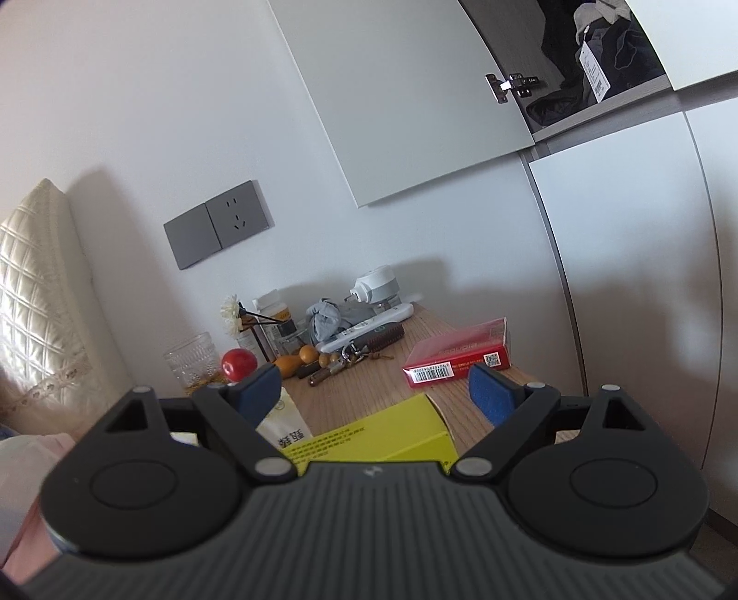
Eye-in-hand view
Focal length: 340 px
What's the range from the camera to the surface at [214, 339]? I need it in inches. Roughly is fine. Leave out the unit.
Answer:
21
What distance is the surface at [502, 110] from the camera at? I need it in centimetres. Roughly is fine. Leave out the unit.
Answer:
52
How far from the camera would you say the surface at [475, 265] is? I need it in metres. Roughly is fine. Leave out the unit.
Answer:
0.59
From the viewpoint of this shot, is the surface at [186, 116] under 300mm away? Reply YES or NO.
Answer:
NO
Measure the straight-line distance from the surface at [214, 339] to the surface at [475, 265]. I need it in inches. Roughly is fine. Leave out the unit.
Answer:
19
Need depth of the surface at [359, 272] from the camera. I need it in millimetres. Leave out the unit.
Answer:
565
